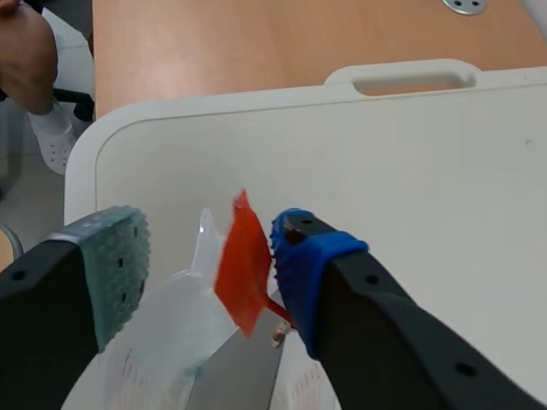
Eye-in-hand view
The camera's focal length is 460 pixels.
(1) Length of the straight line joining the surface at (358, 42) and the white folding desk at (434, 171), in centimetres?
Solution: Somewhere around 42.5 cm.
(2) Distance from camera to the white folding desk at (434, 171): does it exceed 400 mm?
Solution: no
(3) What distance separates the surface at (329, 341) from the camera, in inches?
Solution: Roughly 3.4 in from the viewpoint.
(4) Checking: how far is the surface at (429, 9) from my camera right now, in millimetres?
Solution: Roughly 741 mm.
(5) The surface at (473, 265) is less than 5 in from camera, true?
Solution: no
